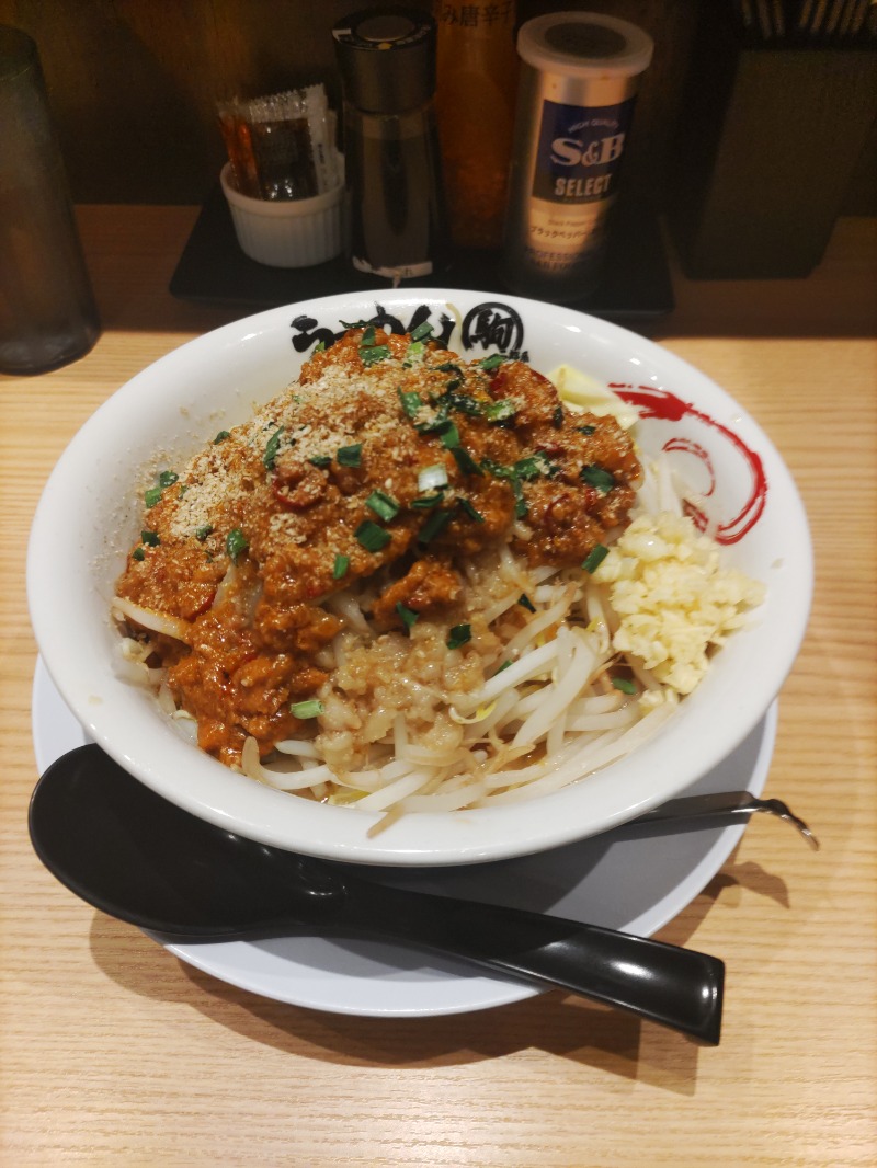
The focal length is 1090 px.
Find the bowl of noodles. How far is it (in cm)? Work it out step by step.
Location: (420, 576)
Edge pixels: (29, 576), (811, 570)
Size in the image = √((811 - 29)² + (576 - 570)²) = 782 px
True size ≈ 20.8 cm
Depth = focal length × true size / size in the image = 1090 × 20.8 / 782 = 29.0 cm
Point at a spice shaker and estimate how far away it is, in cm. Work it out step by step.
Location: (568, 147)
Edge pixels: (545, 297), (590, 14)
Size in the image = √((590 - 545)² + (297 - 14)²) = 287 px
True size ≈ 10.8 cm
Depth = focal length × true size / size in the image = 1090 × 10.8 / 287 = 41.0 cm
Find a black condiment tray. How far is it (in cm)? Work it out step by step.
Location: (465, 270)
Edge pixels: (177, 266), (668, 273)
Size in the image = √((668 - 177)² + (273 - 266)²) = 491 px
True size ≈ 21.2 cm
Depth = focal length × true size / size in the image = 1090 × 21.2 / 491 = 47.1 cm
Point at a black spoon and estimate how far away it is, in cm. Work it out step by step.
Location: (325, 894)
Edge pixels: (30, 819), (717, 1002)
Size in the image = √((717 - 30)² + (1002 - 819)²) = 711 px
True size ≈ 17.7 cm
Depth = focal length × true size / size in the image = 1090 × 17.7 / 711 = 27.1 cm
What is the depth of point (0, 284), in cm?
43.2
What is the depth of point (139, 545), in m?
0.318
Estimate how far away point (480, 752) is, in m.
0.295
